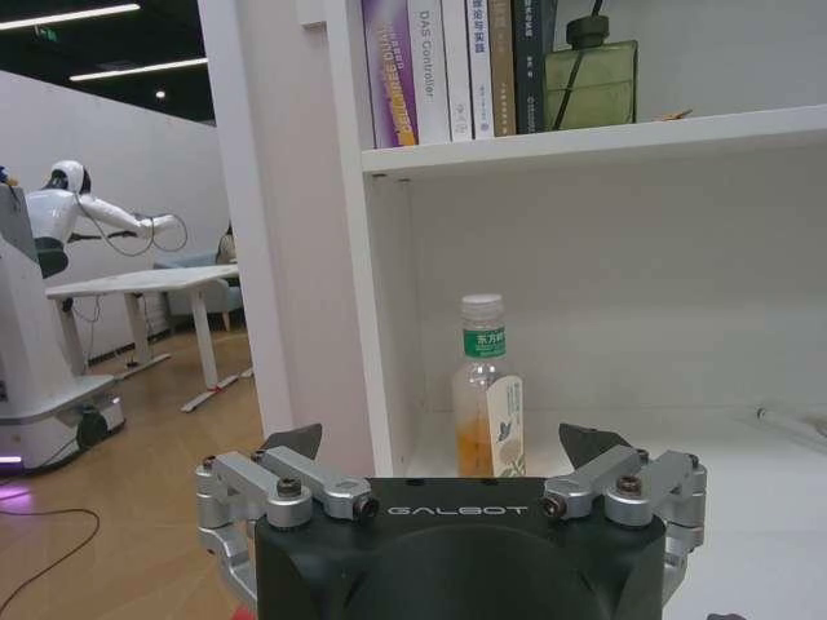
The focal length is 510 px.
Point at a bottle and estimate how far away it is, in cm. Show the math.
Pixel: (486, 390)
Edges: (452, 387), (520, 384)
Apparent size = sqrt((520 - 452)^2 + (387 - 384)^2) = 68 px
Physical size: about 6.7 cm
Distance from the camera = focal length * physical size / apparent size = 510 * 6.7 / 68 = 50.2 cm
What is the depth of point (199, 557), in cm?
162.5
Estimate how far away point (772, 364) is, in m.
0.650
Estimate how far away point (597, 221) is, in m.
0.644
